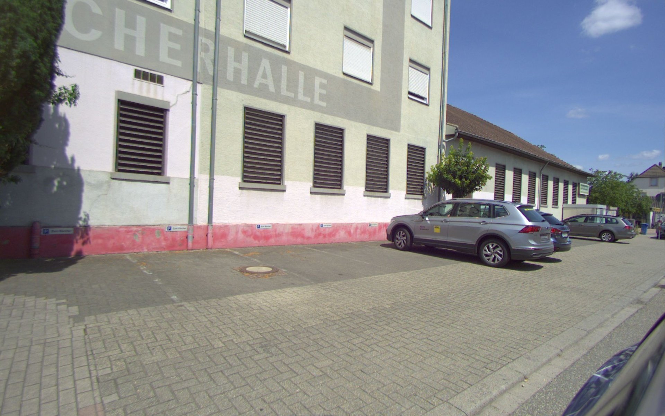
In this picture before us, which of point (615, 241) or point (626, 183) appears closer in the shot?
point (615, 241)

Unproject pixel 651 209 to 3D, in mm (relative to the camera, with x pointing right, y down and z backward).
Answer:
(38078, 601, -40501)

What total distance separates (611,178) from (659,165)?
43.1 meters

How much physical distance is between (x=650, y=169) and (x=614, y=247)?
69.3 meters

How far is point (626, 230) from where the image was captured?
18655 mm

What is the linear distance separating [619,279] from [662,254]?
309 inches

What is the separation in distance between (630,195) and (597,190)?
304cm

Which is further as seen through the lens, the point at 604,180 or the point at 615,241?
the point at 604,180

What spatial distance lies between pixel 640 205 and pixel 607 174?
7977 millimetres

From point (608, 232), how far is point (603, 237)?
262cm

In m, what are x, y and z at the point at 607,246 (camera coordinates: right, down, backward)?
(13.10, 1.91, -16.10)

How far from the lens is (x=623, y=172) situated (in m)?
36.0

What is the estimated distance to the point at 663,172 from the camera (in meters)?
63.7

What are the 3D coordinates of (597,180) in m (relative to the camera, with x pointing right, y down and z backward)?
(28.72, -2.46, -36.61)

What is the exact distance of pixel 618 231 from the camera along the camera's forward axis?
19.5 meters

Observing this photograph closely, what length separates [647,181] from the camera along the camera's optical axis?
65375mm

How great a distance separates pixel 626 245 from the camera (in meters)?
16.7

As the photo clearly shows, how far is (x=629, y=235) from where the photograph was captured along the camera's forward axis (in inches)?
730

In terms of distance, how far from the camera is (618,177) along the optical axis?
1669 inches

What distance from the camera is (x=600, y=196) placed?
123ft

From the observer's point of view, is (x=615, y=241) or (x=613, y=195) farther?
(x=613, y=195)
